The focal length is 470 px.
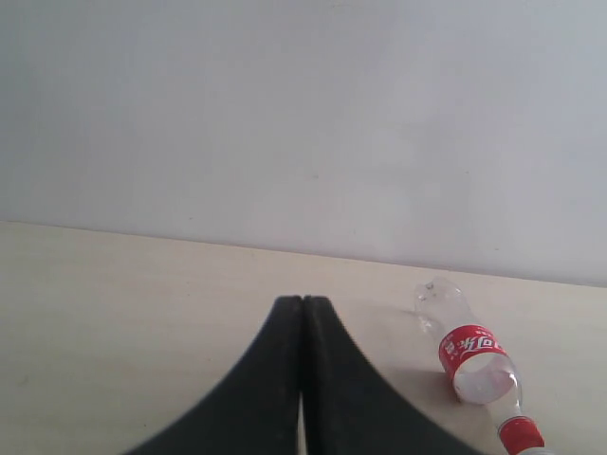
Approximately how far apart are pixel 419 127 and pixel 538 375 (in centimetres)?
34.5

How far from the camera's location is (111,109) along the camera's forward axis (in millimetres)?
607

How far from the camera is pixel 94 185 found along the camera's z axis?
0.647 m

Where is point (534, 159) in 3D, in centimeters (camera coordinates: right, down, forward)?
(34.8, -7.0, 70.4)

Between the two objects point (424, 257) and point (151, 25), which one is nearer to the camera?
point (151, 25)

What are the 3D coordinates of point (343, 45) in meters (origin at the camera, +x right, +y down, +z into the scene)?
(0.054, -0.207, 0.603)

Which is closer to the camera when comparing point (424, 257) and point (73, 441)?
point (73, 441)

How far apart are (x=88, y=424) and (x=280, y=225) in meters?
0.390

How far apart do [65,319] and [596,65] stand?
0.738 metres

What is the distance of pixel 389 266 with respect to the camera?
2.405 feet

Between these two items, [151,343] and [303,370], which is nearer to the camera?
[303,370]

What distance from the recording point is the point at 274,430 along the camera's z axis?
63mm

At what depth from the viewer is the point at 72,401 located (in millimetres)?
383

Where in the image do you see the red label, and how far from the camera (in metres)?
(472, 353), 0.451 metres

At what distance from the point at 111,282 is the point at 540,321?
0.568 metres

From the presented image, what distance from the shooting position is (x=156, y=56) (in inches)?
23.06

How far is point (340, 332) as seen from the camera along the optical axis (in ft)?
0.317

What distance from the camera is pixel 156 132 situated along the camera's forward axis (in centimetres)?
62.5
